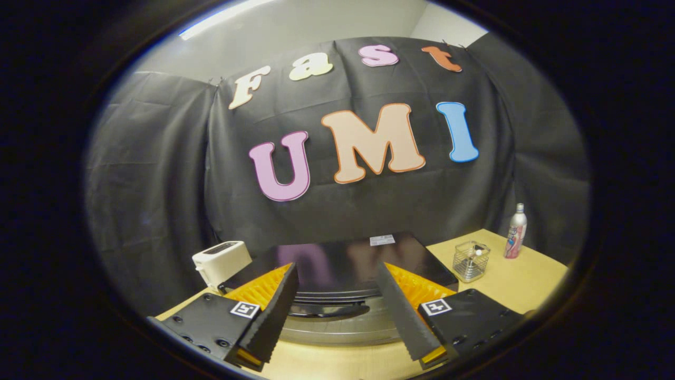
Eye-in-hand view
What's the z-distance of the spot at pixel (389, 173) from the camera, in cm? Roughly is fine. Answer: It's about 62cm away.
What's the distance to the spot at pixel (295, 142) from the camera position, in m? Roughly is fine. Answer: Somewhere near 0.66m.
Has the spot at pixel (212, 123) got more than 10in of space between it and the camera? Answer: Yes
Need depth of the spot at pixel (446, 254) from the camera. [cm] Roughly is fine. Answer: Its depth is about 51cm.
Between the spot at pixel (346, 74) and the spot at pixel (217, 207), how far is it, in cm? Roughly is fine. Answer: Close to 100cm.
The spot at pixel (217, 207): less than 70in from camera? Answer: Yes
